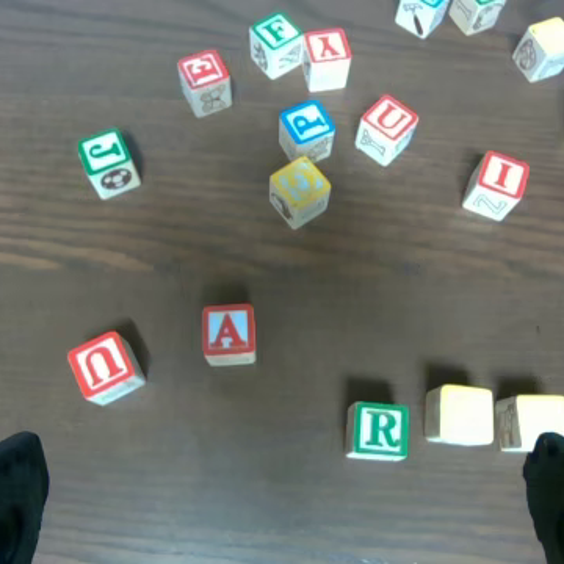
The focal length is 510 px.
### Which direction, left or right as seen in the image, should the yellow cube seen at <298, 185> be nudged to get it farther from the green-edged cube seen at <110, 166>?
right

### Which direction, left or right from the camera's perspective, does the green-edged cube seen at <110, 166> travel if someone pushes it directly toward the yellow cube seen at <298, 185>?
right

